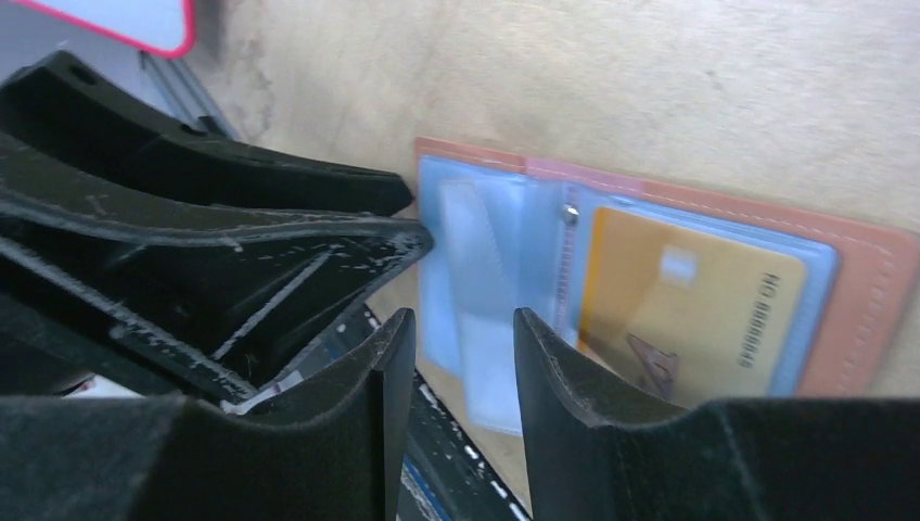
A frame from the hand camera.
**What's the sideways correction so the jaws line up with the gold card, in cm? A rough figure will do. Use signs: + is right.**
6

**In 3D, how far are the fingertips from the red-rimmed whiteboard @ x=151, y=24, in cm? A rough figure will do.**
33

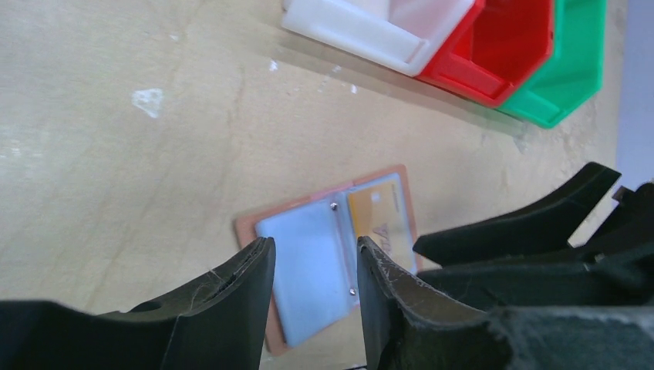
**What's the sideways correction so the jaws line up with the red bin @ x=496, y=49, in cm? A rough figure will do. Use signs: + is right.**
17

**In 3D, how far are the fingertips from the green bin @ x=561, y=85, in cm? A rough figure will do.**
39

